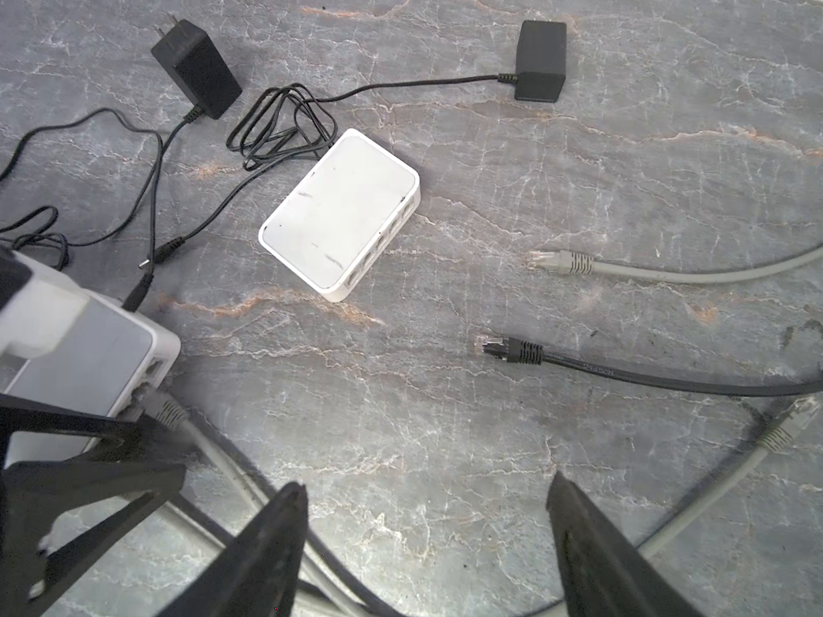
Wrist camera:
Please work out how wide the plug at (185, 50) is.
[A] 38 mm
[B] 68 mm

A

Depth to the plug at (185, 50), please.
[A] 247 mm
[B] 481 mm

A

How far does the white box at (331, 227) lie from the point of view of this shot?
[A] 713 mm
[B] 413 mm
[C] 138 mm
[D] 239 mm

D

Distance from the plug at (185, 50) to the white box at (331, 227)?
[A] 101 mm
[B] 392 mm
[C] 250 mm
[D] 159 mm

D

